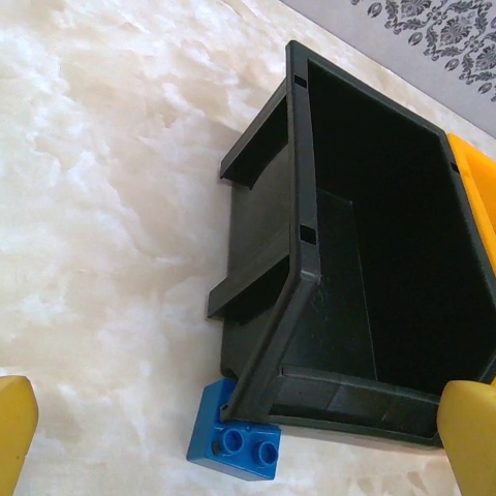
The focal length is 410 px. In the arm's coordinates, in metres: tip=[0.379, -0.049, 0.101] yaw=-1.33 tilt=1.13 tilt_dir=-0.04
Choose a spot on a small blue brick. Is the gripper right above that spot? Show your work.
Small blue brick: at (236, 444)
Going straight down, the gripper lands at: (122, 448)
Offset right in the picture: about 0.038 m
Offset up in the picture: about 0.002 m
Picture right, in the arm's axes = (cos(yaw), sin(yaw)) = (cos(-1.33), sin(-1.33)) = (0.238, -0.971)
Picture up, in the arm's axes = (-sin(yaw), cos(yaw)) = (0.971, 0.238)
Move = offset right * picture right + offset up * picture up = 0.038 * (0.238, -0.971) + 0.002 * (0.971, 0.238) = (0.011, -0.036) m
Target = tip + move = (0.379, -0.049) + (0.011, -0.036) = (0.390, -0.085) m
Length of the move = sqrt(0.011^2 + (-0.036)^2) = 0.038 m
Lined up (within 0.02 m)? 0.038 >= 0.02, so no
